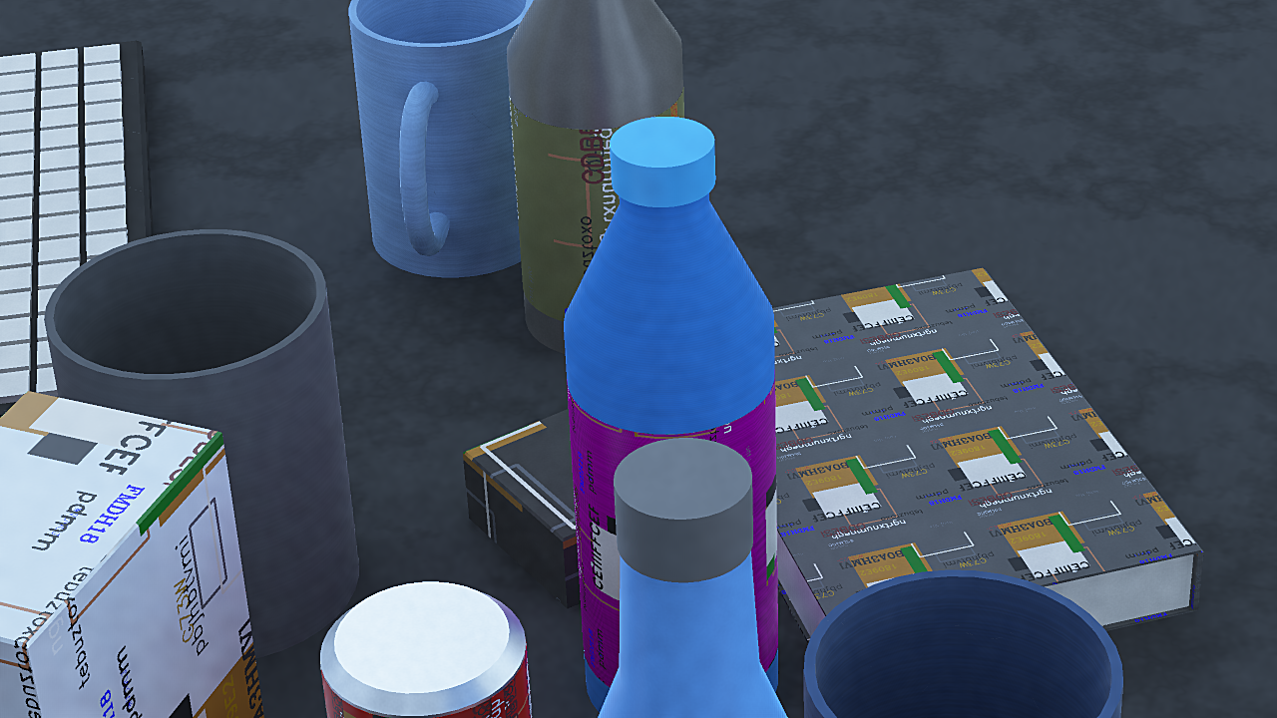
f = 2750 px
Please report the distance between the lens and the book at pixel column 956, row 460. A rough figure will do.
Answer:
945 mm.
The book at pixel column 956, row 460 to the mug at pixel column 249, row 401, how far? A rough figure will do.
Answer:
248 mm.
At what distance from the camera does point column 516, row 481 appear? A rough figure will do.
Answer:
937 mm.
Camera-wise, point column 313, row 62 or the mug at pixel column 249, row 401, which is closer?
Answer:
The mug at pixel column 249, row 401.
